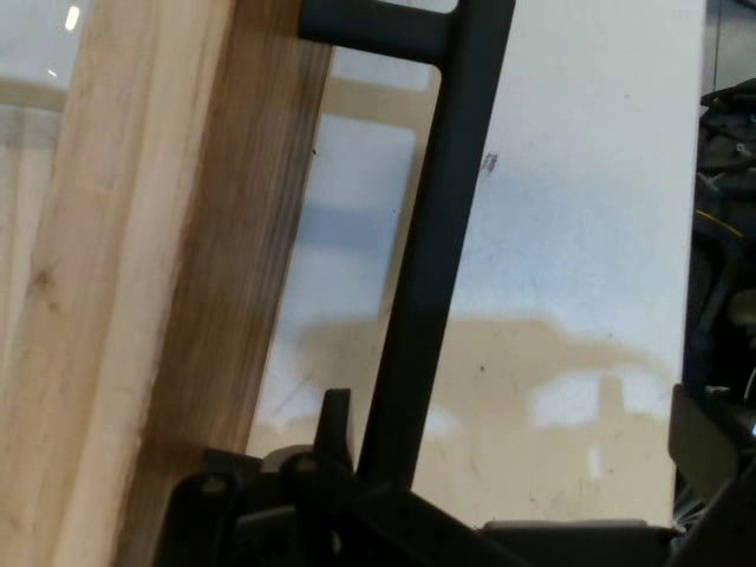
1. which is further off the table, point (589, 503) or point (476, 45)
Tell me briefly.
Of point (589, 503) and point (476, 45), point (476, 45) is higher.
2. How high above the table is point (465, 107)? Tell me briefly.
Point (465, 107) is 9.6 centimetres above the table.
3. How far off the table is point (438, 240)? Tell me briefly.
Measured up from the table, point (438, 240) is at 9.4 centimetres.
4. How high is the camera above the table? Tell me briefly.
The camera is 25.6 centimetres above the table.
